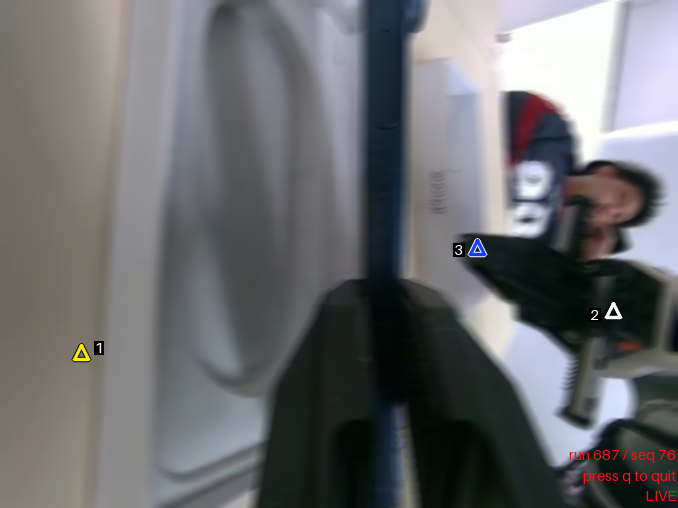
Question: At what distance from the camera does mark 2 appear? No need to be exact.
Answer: It's about 190 millimetres away.

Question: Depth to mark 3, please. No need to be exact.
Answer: It's about 184 millimetres away.

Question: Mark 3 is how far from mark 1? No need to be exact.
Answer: I'd say 152 millimetres.

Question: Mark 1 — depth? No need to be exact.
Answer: 95 millimetres or so.

